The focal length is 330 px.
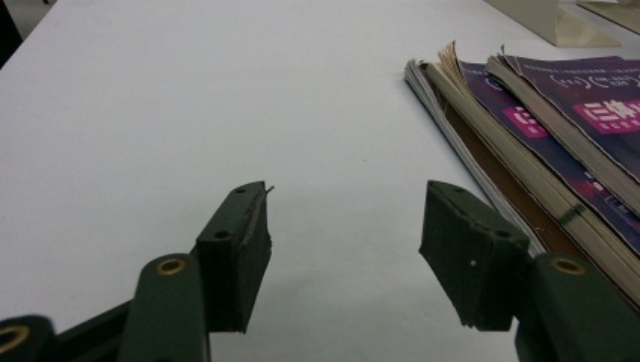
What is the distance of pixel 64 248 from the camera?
0.125 meters

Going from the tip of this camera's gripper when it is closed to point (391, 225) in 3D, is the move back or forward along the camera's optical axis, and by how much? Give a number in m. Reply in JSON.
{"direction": "forward", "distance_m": 0.034}

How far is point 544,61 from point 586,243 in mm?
152

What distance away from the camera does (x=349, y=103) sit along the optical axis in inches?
8.37

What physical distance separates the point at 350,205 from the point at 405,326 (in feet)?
0.186

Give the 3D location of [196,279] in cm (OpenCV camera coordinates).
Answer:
(-2.3, 1.8, 6.1)

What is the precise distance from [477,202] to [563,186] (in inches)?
3.70

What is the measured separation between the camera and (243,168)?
0.535 ft

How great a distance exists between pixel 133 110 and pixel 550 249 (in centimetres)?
22.2

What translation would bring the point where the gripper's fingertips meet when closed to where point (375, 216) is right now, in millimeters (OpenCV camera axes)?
(16, 9, 37)

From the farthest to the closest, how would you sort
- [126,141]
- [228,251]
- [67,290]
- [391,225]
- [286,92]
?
[286,92] → [126,141] → [391,225] → [67,290] → [228,251]

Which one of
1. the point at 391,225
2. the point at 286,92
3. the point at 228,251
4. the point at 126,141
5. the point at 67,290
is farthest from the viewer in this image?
the point at 286,92

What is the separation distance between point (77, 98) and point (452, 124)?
0.219 m

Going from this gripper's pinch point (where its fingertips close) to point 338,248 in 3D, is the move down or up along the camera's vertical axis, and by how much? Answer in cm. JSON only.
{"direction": "down", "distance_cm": 2.0}

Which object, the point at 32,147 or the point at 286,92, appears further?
the point at 286,92

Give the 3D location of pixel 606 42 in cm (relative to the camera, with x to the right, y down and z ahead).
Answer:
(29.1, -14.1, 33.1)

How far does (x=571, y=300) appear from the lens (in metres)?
0.054

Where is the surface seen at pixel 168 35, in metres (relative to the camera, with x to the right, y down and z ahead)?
(-0.119, -0.114, 0.255)

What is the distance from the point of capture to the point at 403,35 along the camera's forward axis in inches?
11.71

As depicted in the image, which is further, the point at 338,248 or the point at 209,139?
the point at 209,139

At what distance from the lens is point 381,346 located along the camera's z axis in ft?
0.366

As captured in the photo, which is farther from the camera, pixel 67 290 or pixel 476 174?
pixel 476 174

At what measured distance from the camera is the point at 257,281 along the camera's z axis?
0.276 feet

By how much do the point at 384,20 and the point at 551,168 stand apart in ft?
0.755

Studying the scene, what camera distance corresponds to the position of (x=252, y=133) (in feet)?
0.597

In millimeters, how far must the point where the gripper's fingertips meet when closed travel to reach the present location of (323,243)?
31

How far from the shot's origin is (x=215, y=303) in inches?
2.75
